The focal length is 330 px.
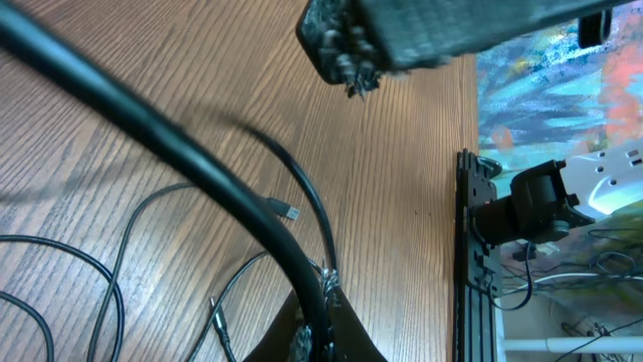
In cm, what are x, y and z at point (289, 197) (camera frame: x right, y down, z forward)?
(-3.9, 1.9, 39.0)

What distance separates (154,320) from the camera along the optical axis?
277 millimetres

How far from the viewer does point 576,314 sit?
1806mm

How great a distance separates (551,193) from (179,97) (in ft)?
1.471

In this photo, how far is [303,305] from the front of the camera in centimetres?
7.1

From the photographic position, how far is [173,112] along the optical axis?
0.359m

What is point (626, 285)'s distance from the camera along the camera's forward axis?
1.451 meters

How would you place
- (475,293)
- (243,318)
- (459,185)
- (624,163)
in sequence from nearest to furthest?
(243,318) → (624,163) → (475,293) → (459,185)

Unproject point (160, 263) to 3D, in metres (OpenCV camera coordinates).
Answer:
(-0.148, 0.075, 0.296)

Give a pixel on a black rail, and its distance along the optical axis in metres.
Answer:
[461, 272], 0.461 metres

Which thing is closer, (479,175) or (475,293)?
(475,293)

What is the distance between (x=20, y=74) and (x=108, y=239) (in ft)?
0.579

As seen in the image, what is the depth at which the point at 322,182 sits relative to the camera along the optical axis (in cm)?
42.2

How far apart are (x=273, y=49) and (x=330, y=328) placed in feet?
1.537

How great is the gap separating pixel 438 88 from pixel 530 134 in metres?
0.610

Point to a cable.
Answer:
(202,162)

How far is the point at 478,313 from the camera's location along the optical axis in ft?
1.443

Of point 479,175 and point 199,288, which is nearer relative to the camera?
point 199,288

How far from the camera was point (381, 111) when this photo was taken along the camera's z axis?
538 millimetres
